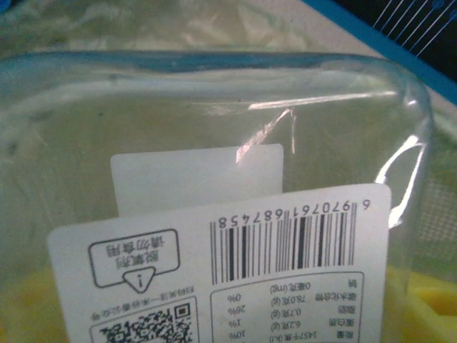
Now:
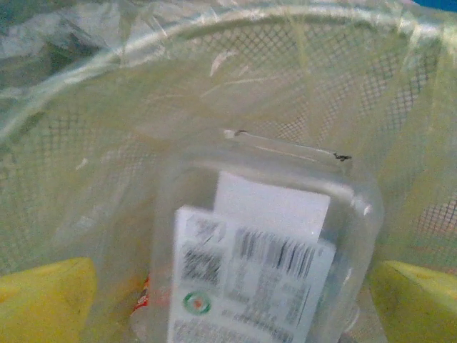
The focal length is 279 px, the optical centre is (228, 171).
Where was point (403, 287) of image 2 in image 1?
on the gripper
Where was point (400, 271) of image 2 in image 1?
on the gripper
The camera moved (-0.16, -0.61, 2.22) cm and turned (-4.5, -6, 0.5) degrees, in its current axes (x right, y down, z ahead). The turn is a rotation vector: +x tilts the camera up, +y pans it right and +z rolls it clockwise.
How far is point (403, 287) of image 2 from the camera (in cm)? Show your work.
In image 1: it moves with the camera, so can't triangulate
Estimated depth ≈ 7.6 cm
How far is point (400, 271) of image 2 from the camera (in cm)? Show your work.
In image 1: it moves with the camera, so can't triangulate
Estimated depth ≈ 7.9 cm
